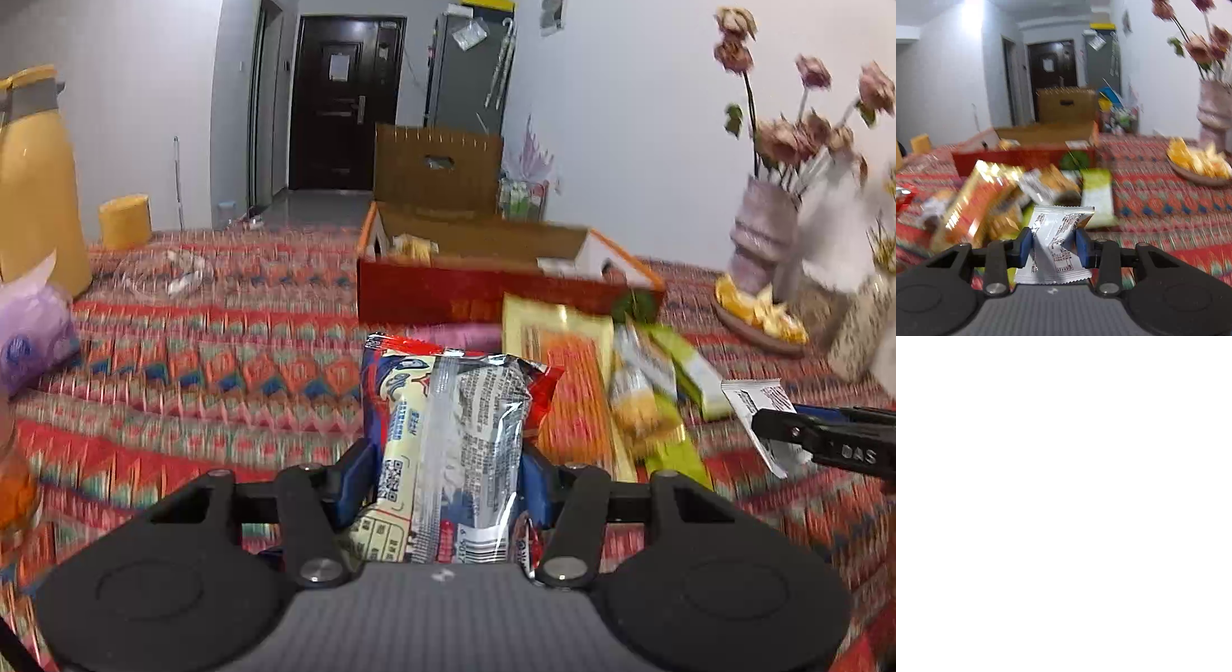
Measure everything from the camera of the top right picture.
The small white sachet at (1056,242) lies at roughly 5 inches from the camera.
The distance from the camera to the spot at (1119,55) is 99 inches.
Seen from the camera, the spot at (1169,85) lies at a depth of 41 inches.
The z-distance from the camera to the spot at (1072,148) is 14 inches.
